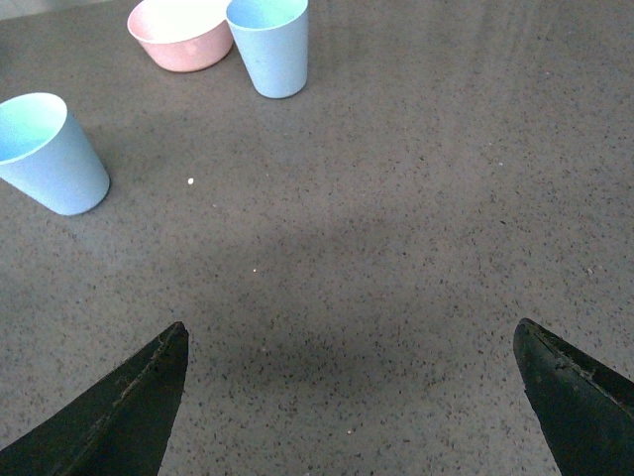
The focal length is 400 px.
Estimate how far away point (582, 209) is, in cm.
30.7
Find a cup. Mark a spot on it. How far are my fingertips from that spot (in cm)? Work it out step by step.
Where the fingertips would meet: pixel (348, 331), depth ≈ 10.0 cm
Cup: pixel (269, 29), depth ≈ 33.7 cm
Forward = object depth - fingertip depth = 33.7 - 10.0 = 23.7 cm
Right of the fingertips ≈ -4.9 cm
Down from the fingertips ≈ -20.6 cm
Straight-line distance = √(forward² + right² + down²) = √(23.7² + (-4.9)² + (-20.6)²) = 31.8 cm
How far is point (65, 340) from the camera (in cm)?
28.4
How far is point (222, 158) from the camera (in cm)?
37.1
